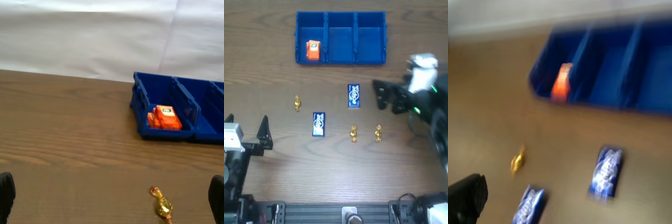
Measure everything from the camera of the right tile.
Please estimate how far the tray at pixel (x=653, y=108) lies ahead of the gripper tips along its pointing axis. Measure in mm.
218 millimetres
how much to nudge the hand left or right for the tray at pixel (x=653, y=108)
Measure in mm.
right: 106 millimetres
